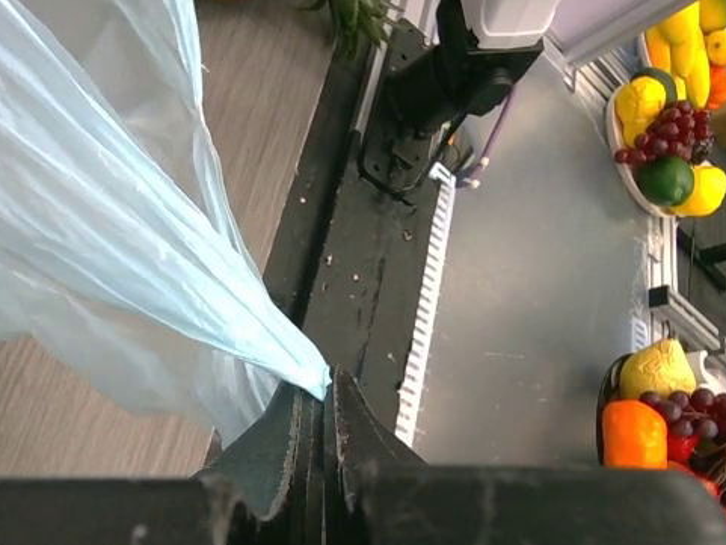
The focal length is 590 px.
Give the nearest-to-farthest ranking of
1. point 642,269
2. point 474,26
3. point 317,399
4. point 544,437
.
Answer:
point 317,399
point 474,26
point 544,437
point 642,269

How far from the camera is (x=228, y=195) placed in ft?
1.416

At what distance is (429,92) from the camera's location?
1.726 feet

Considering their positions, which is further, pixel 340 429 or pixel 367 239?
pixel 367 239

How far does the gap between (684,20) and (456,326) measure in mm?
714

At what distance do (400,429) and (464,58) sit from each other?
29.2 centimetres

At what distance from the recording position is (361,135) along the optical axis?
534 millimetres

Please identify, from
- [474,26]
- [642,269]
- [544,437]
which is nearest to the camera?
[474,26]

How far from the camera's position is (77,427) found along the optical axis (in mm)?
322

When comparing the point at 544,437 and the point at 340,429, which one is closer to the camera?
the point at 340,429

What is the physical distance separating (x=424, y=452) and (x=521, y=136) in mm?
404

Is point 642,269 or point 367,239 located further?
point 642,269

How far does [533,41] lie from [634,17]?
0.420 m

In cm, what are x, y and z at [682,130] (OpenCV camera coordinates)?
(42.1, -18.6, 80.9)

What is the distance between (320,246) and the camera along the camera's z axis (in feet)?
1.571

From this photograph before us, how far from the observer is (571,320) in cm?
68.4

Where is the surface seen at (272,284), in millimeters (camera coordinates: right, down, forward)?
(-69, 9, 446)

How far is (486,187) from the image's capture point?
641 millimetres

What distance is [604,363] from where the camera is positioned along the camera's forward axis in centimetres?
70.6

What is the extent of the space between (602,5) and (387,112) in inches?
16.62

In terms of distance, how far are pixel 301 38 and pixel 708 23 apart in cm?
77.7

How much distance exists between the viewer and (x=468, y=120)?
65.1cm

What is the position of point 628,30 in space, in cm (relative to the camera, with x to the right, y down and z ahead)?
(34.3, -31.2, 79.7)
